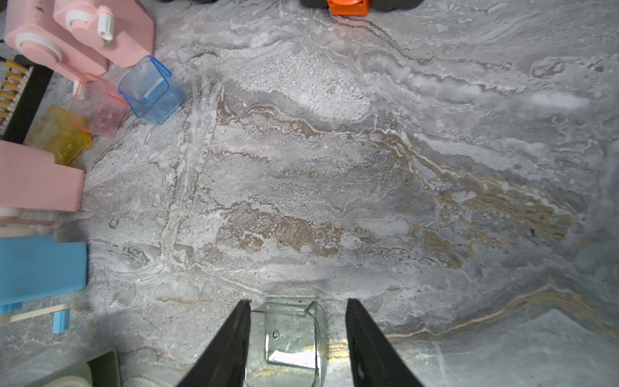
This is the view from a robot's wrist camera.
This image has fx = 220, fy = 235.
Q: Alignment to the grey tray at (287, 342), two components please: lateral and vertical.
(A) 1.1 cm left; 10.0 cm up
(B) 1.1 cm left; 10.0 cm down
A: (B) 1.1 cm left; 10.0 cm down
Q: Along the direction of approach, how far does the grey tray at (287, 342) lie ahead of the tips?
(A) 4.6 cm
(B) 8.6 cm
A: (A) 4.6 cm
